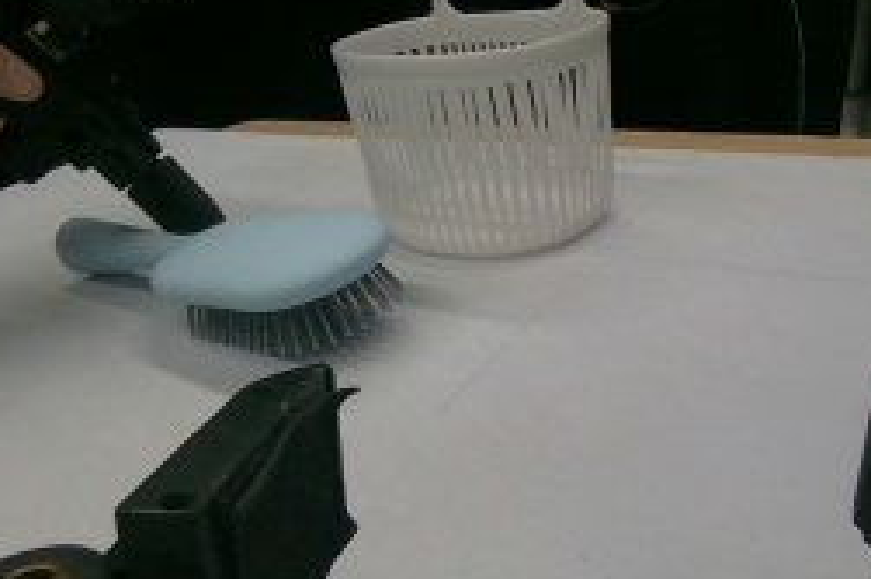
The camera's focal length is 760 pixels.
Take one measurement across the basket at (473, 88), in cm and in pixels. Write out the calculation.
Actual size ≈ 12.0 cm
Edge pixels: (351, 120), (607, 110)
Size in pixels = √((607 − 351)² + (120 − 110)²) = 256 px
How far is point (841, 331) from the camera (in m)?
0.274
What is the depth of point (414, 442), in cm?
25.0
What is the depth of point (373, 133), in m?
0.350
